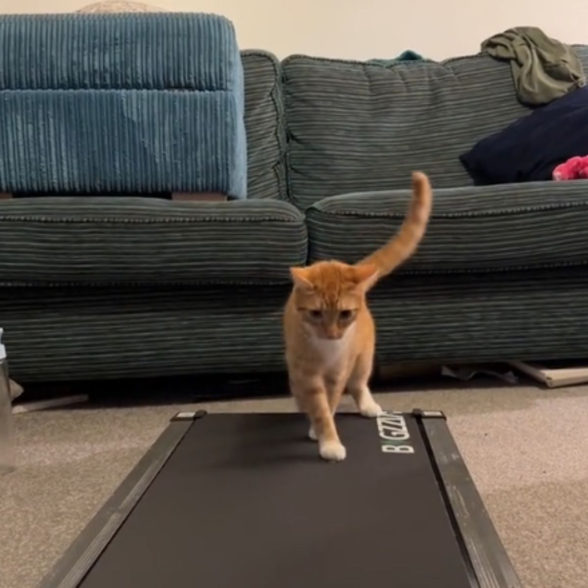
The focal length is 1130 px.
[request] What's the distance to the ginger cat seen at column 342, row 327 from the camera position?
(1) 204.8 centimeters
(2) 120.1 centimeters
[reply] (1) 204.8 centimeters
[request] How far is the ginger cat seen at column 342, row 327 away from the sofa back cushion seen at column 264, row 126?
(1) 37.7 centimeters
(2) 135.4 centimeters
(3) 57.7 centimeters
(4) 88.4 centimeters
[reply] (2) 135.4 centimeters
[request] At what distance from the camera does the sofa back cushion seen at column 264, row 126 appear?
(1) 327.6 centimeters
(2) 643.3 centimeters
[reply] (1) 327.6 centimeters
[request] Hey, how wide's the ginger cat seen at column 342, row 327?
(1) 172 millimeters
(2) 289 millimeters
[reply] (1) 172 millimeters
